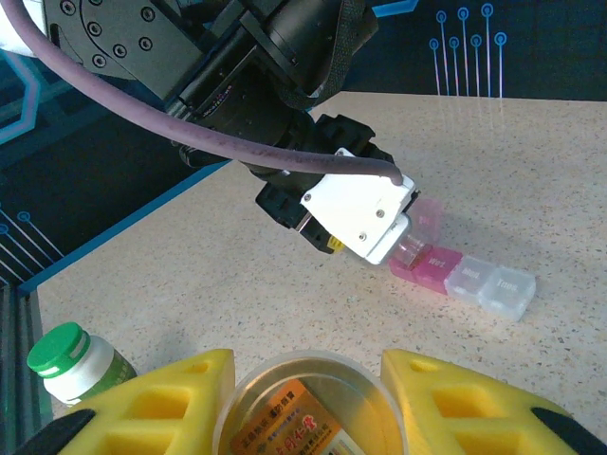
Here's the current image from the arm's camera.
Question: distance camera the organizer seen at (474, 276)
Answer: 300 mm

Question: Looking at this photo, what's the depth of the open translucent bottle seen at (313, 412)?
Answer: 73 mm

Question: farther from camera: the point at (414, 80) or the point at (586, 266)?
Answer: the point at (414, 80)

Question: How do the point at (350, 79) and the point at (318, 313) compare, which is closer to the camera?
Answer: the point at (318, 313)

Question: Need depth of the point at (586, 27) from the camera.
Answer: 439 mm

Question: If I'm looking through this camera, how far away is the point at (448, 402)?
Answer: 70 mm

Question: what depth is the point at (573, 59) at
Answer: 466 mm

